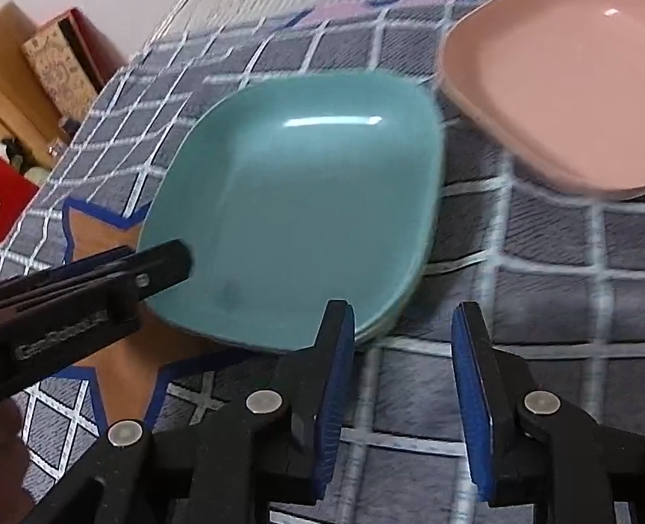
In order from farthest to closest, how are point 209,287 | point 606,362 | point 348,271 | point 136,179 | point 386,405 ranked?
point 136,179 → point 209,287 → point 348,271 → point 386,405 → point 606,362

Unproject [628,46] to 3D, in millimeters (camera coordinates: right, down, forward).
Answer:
(167, -116, 192)

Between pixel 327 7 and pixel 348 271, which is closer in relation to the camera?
pixel 348 271

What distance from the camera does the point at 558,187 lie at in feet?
0.577

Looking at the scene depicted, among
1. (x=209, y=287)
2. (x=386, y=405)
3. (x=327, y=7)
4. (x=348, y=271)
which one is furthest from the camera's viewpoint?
(x=327, y=7)

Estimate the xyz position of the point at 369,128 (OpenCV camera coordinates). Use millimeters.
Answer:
(23, -66, 221)

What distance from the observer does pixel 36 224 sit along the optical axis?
0.297 metres

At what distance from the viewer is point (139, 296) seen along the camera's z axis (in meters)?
0.174

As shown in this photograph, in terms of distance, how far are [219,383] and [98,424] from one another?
85 mm

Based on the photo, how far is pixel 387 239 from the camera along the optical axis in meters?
0.199

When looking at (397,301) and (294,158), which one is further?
(294,158)

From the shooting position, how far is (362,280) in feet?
0.642

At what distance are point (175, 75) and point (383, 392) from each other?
30.3 centimetres

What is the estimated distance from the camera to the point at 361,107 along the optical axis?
0.223 metres

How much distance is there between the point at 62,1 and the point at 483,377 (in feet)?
2.694

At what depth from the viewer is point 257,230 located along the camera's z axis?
231mm

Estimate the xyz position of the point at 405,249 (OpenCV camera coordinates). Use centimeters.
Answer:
(3.4, -0.5, 18.7)

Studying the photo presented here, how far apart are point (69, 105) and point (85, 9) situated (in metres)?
0.186

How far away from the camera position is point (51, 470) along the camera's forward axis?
0.724 ft

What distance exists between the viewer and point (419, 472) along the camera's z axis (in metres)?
0.157

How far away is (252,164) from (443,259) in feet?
0.402

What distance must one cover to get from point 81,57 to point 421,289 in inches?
28.12

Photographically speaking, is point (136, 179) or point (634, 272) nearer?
point (634, 272)
